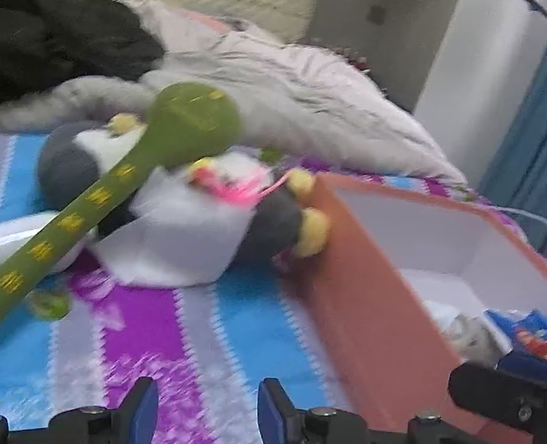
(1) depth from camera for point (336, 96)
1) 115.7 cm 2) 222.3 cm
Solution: 1
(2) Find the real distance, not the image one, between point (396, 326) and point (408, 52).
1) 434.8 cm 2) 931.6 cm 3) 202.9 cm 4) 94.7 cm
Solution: 3
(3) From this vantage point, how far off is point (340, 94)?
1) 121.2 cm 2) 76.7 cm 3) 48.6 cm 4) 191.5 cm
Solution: 1
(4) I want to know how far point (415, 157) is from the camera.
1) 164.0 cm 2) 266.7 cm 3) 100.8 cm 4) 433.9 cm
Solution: 3
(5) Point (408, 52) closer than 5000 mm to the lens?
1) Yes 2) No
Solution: 1
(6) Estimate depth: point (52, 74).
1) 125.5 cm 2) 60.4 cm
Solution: 2
